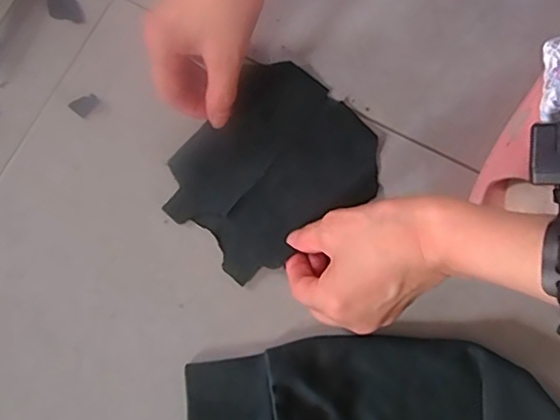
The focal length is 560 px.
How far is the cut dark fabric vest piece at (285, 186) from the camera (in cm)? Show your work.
Edges: (368, 125), (226, 272)
Physical size ≈ 15.3 cm
Size in the image = √((368 − 226)² + (272 − 125)²) = 204 px
Distance from the camera = focal length × physical size / size in the image = 560 × 15.3 / 204 = 42.0 cm
